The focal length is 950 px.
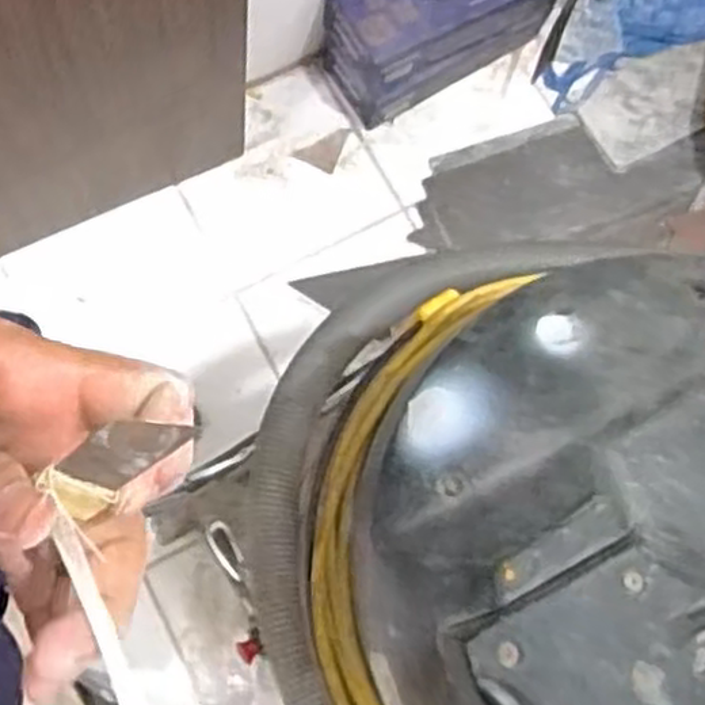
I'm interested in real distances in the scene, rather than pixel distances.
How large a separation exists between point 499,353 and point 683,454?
11.1 cm

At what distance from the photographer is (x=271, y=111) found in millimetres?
1586

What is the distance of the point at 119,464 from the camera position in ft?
0.731

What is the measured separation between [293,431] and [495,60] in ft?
3.357

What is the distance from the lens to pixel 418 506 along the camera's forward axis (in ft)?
1.801

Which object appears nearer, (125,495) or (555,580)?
(125,495)

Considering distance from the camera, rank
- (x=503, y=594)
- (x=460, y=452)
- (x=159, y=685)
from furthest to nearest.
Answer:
(x=159, y=685) > (x=460, y=452) > (x=503, y=594)

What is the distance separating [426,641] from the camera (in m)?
0.505

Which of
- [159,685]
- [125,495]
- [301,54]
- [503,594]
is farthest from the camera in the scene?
[301,54]

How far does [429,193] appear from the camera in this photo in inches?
63.03

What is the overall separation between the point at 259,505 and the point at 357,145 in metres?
0.909

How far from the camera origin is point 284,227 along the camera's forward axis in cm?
155.9

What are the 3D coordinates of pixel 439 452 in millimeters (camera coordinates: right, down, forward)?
(49, 56, 562)

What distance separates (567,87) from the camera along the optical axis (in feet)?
5.402

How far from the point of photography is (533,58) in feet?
5.401

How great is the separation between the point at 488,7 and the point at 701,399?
1.051m

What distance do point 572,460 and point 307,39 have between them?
1.193 metres

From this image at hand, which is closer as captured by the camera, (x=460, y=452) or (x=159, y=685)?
(x=460, y=452)

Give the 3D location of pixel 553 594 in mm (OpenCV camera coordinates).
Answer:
(90, 110, 462)

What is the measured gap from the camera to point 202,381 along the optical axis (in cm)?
143.7

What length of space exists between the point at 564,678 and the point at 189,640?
100.8cm

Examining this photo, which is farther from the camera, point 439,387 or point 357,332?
point 357,332

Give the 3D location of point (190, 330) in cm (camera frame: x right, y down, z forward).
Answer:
(-25.5, -3.5, 147.2)
